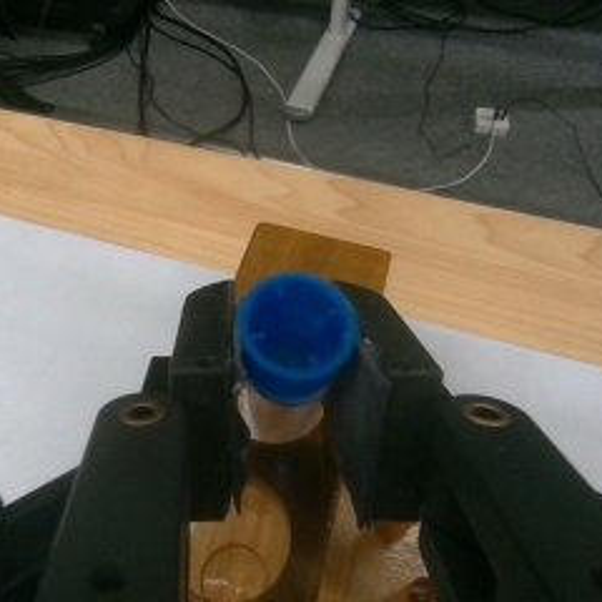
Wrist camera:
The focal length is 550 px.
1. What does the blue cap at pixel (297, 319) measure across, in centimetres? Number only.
1.9
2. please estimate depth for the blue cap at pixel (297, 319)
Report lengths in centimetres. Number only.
8.6
